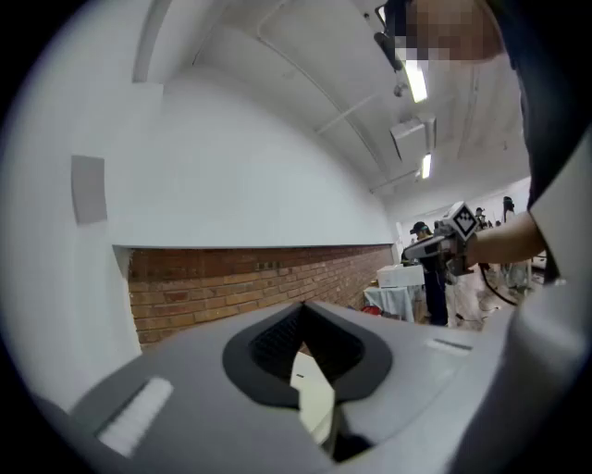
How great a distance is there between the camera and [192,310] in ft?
1.752

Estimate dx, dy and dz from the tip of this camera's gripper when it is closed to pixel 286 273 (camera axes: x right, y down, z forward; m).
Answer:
(-0.094, 0.231, 0.887)

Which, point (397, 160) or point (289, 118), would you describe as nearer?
point (289, 118)

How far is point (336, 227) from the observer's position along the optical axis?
1.385m

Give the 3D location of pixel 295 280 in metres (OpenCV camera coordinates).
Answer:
(-0.019, 0.355, 1.038)

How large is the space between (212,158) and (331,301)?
1487 millimetres

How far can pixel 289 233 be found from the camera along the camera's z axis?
2.975 feet

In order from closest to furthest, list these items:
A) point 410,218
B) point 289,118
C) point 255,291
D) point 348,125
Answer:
point 255,291 < point 289,118 < point 348,125 < point 410,218

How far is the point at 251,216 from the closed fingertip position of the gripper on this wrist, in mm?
700

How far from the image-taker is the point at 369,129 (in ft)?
6.168

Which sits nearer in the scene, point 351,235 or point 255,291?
point 255,291

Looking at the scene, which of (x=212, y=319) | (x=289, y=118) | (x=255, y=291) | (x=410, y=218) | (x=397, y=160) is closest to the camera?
(x=212, y=319)

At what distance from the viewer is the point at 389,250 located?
3787mm

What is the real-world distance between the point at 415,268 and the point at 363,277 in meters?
0.773

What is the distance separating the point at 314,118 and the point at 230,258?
2024 millimetres

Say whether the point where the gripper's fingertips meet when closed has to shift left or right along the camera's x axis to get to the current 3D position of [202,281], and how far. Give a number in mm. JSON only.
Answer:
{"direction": "left", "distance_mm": 499}

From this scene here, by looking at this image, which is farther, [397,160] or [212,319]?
[397,160]

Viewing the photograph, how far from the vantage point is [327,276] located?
1332 mm

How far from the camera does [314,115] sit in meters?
1.519

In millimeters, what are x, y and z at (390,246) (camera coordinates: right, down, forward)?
(2948, 372, 3926)

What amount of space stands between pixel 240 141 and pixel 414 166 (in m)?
3.248

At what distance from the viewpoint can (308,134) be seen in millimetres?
1538

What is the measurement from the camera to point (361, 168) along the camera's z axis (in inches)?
111.03

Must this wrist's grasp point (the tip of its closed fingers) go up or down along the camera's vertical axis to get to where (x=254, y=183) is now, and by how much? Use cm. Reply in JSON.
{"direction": "up", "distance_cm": 36.9}

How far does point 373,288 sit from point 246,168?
6.904 feet

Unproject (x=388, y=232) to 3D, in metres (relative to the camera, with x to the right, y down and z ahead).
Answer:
(2.514, -0.062, 3.482)

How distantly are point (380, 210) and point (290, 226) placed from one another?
3.473m
